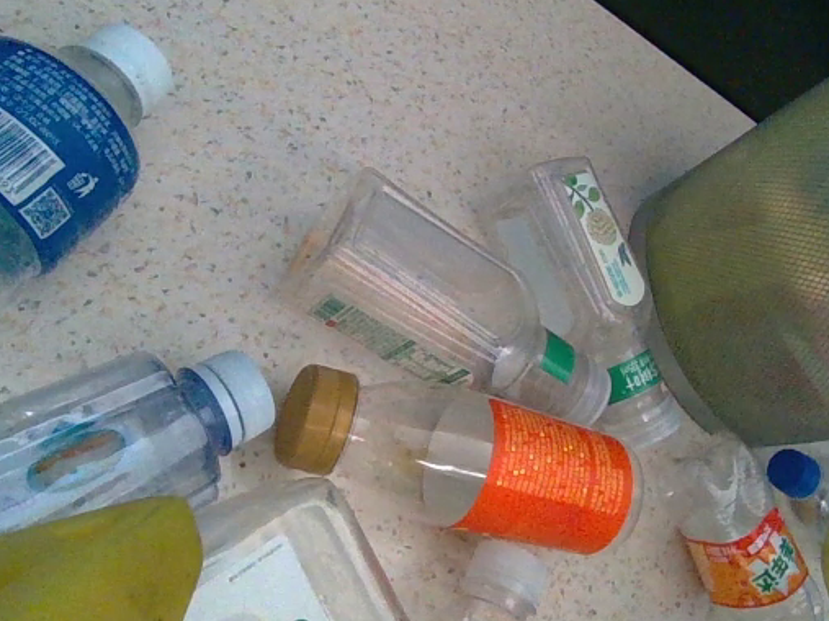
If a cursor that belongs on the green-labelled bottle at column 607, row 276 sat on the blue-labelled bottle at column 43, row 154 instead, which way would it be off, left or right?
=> left
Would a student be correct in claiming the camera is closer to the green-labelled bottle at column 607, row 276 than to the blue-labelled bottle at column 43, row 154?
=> no
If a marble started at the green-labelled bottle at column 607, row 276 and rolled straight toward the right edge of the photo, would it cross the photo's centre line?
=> no
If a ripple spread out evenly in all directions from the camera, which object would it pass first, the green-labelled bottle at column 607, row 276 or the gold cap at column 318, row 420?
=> the gold cap
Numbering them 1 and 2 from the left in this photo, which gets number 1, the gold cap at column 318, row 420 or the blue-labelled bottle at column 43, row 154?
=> the blue-labelled bottle
